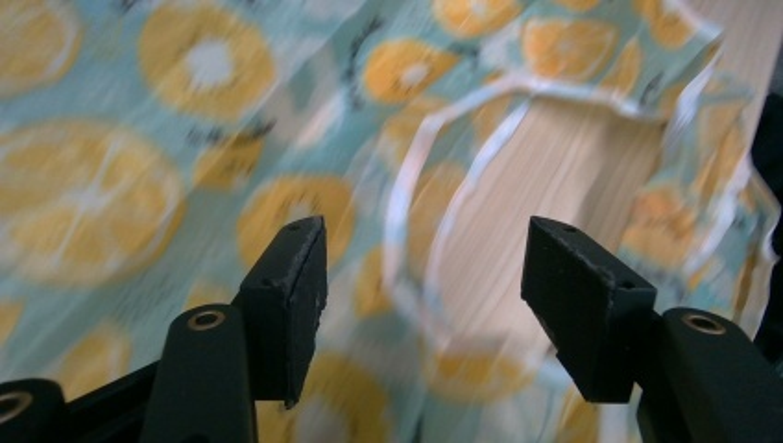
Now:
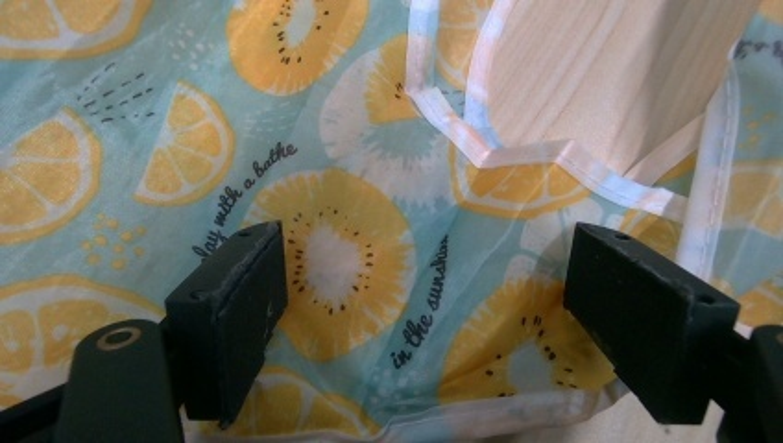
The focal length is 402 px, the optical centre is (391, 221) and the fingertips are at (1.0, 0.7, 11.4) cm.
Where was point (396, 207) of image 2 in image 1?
[377, 384]
